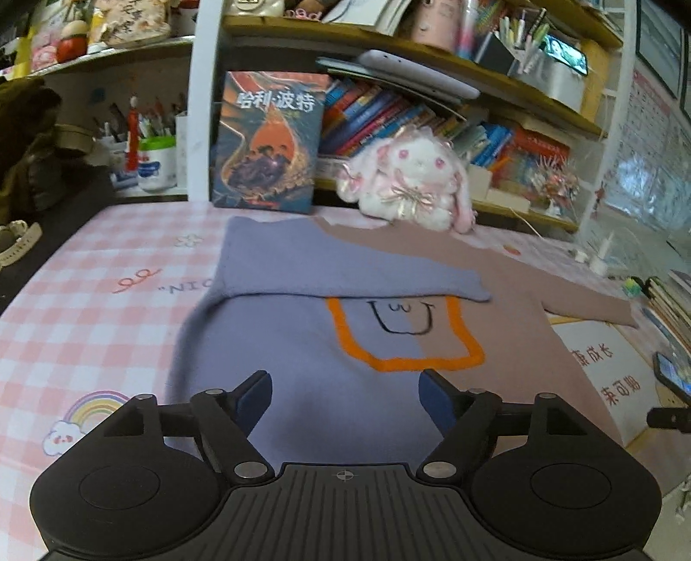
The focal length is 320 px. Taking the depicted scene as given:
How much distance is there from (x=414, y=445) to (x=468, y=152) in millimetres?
642

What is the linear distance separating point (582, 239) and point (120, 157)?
3.819 ft

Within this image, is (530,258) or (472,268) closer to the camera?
(472,268)

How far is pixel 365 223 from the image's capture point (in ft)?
1.682

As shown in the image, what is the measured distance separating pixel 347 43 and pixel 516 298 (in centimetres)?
52.0

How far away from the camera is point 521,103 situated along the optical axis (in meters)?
0.575

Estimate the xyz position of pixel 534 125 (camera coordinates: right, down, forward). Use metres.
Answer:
(0.448, -0.412, 0.594)

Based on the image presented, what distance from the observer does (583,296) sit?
16.98 inches

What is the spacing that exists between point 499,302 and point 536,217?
45.9cm

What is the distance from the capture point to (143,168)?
19.20 inches

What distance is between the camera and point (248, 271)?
1.042ft

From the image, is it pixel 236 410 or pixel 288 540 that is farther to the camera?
pixel 236 410

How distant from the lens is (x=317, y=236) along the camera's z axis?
410 mm

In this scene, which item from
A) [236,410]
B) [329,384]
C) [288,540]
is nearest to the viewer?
[288,540]

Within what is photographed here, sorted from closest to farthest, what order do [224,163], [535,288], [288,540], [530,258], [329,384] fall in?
[288,540] → [329,384] → [535,288] → [224,163] → [530,258]

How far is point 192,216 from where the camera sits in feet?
1.457

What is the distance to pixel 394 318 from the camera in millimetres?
301

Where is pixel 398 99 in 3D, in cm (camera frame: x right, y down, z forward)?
(10.1, -38.6, 53.7)

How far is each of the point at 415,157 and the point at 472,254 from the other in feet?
0.591

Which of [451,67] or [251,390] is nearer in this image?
[251,390]

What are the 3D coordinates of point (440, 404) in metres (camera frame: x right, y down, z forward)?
(0.036, 0.041, 0.115)

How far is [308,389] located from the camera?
213mm

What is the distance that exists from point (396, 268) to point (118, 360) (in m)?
0.303
